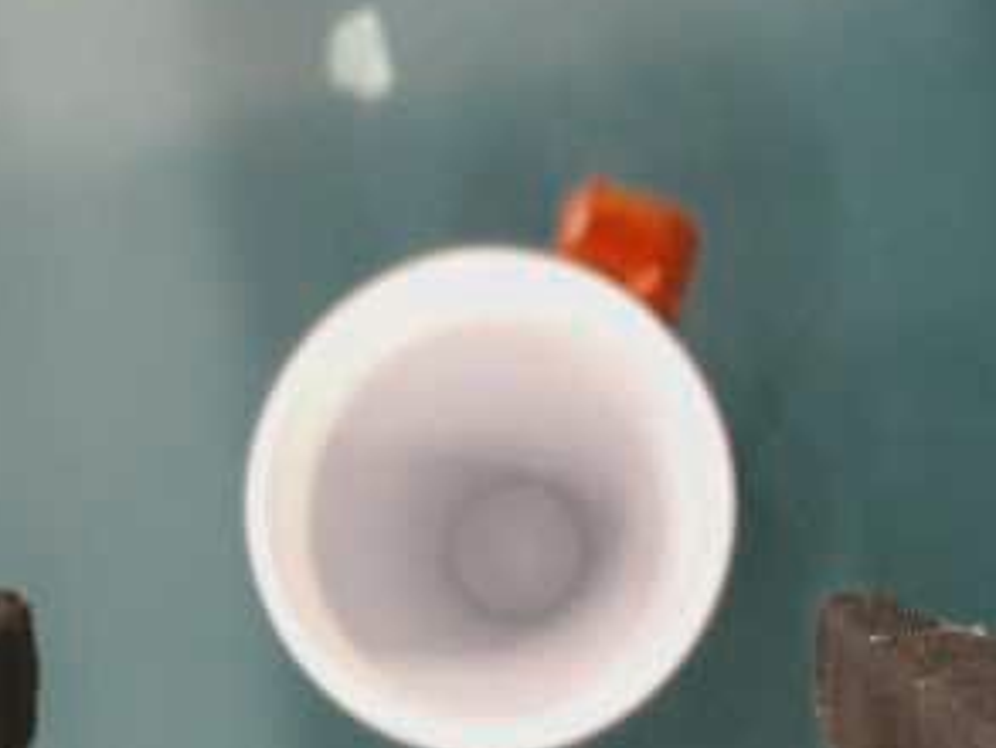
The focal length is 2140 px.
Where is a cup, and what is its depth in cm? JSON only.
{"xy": [487, 484], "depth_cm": 41.3}
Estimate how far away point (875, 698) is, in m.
0.112
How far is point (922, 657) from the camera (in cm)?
10.6
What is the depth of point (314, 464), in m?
0.362
